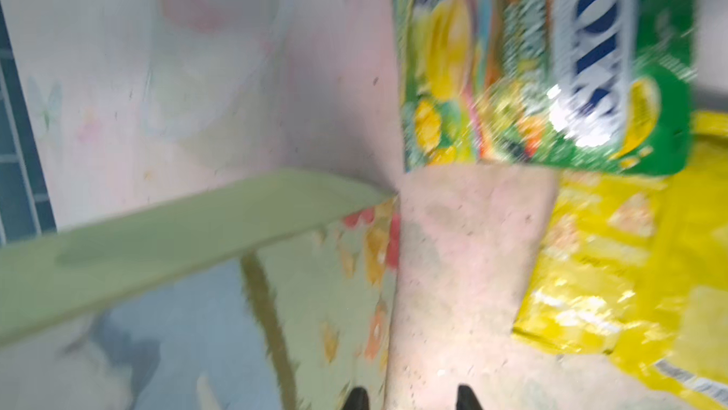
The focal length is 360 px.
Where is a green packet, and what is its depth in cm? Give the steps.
Pixel: (545, 9)
Endpoints: (393, 12), (693, 18)
Size in pixels = √((693 - 393)² + (18 - 12)²) = 300 px
Physical size ≈ 15.5 cm
Depth = focal length × physical size / size in pixels = 360 × 15.5 / 300 = 18.6 cm
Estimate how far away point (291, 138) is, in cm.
31.7
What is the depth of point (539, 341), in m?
0.220
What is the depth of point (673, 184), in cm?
17.3
